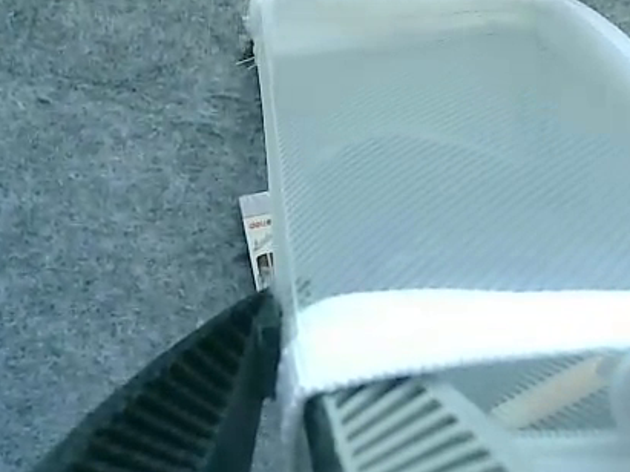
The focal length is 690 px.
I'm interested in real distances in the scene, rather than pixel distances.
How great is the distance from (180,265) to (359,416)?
19.2cm

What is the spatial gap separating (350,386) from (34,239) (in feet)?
0.703

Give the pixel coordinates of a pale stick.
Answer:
[558, 394]

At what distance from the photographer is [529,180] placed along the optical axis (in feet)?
0.751

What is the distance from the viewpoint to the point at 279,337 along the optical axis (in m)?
0.123

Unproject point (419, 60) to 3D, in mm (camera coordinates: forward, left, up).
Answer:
(255, -39, 65)

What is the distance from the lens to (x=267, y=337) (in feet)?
0.404

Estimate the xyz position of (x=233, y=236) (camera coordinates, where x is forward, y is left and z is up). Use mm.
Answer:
(279, 33, 0)

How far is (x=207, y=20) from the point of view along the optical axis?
0.918ft

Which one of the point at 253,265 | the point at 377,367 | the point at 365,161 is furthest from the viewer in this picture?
the point at 253,265

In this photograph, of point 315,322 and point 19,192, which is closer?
point 315,322

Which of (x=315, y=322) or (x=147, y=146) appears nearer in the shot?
(x=315, y=322)

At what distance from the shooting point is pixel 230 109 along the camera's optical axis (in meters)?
0.279

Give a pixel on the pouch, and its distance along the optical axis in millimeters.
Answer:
(515, 129), 240 millimeters

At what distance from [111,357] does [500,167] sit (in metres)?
0.168

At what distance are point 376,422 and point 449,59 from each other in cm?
18.8

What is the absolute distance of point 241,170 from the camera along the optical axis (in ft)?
0.915

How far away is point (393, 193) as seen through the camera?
0.736 feet

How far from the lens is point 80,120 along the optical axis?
0.924 ft
